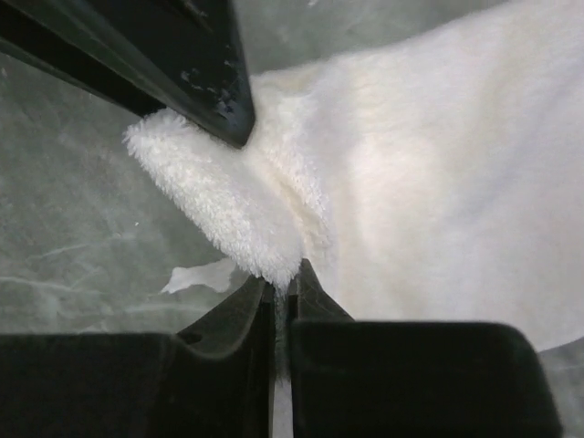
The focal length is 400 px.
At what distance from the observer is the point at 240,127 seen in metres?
0.125

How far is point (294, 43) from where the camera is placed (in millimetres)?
182

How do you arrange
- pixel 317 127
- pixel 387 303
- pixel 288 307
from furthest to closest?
pixel 387 303 > pixel 317 127 > pixel 288 307

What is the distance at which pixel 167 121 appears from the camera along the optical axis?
0.125 m

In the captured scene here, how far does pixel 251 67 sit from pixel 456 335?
17.4 centimetres

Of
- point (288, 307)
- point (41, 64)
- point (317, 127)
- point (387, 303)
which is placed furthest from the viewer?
point (387, 303)

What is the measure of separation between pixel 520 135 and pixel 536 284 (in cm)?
6.8

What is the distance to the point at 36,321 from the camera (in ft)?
0.650

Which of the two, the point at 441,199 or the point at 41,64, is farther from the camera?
the point at 441,199

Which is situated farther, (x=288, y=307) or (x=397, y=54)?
(x=397, y=54)

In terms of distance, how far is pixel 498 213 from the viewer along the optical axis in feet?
0.566

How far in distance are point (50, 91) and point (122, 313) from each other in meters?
0.111

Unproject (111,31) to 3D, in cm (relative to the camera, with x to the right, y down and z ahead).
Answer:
(-3.9, -4.1, 8.7)

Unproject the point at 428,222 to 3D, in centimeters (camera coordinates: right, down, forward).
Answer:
(6.0, 0.1, 17.2)

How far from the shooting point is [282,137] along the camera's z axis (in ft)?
0.484

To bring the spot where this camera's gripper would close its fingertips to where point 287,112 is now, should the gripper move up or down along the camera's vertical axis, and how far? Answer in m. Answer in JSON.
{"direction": "up", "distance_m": 0.058}

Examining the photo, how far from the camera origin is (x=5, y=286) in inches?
7.73

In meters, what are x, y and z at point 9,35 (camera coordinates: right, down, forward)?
(-0.080, -0.052, 0.113)

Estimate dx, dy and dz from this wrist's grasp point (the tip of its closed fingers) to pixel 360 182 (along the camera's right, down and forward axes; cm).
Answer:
(3.1, -3.4, 2.2)

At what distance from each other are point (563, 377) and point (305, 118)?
184 mm

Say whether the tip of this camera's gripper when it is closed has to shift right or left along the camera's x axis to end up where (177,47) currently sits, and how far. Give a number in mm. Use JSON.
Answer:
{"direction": "left", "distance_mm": 28}

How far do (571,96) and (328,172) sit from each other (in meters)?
0.106

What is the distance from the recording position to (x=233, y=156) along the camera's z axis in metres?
0.133

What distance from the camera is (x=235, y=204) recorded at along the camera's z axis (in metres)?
0.120

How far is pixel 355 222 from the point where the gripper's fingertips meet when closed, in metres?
0.041

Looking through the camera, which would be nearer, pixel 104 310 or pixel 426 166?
pixel 426 166

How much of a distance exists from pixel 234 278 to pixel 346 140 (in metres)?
0.085
